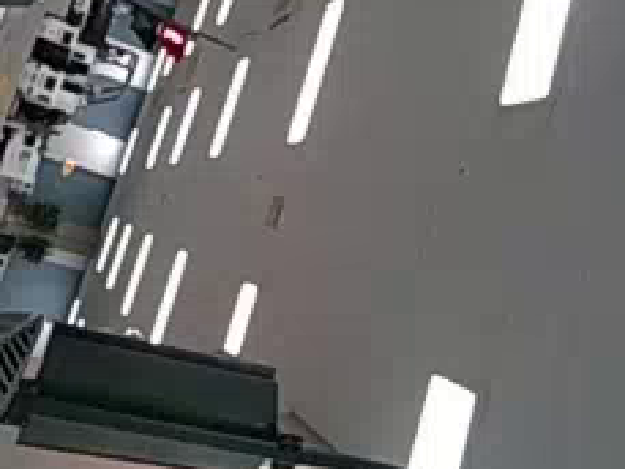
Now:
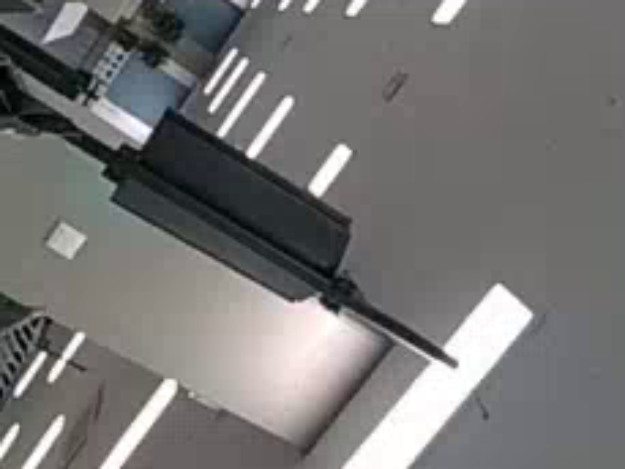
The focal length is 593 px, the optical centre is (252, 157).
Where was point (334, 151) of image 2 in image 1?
[240, 293]
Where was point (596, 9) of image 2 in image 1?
[417, 97]
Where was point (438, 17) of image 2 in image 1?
[291, 138]
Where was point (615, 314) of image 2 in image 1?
[543, 368]
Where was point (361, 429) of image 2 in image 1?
out of view
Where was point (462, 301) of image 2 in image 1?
[406, 411]
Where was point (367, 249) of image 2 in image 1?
[301, 380]
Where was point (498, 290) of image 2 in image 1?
[435, 381]
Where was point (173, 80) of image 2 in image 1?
[62, 267]
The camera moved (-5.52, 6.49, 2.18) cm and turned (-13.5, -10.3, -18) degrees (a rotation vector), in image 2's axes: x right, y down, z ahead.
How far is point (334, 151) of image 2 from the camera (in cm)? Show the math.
Same point in image 1: (240, 293)
Lens distortion: small
Corrected for the turn = (240, 293) rotated by (13.5, 10.3, 18) degrees = (326, 160)
Disparity in y = 160 - 151 = 9 px, too small to triangulate
Depth by eye ≈ 477.1 cm
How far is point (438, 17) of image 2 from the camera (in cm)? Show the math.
Same point in image 1: (291, 138)
Lens distortion: small
Corrected for the turn = (291, 138) rotated by (13.5, 10.3, 18) degrees = (430, 25)
Disparity in x = 430 - 438 = -8 px, too small to triangulate
Depth by eye ≈ 443.4 cm
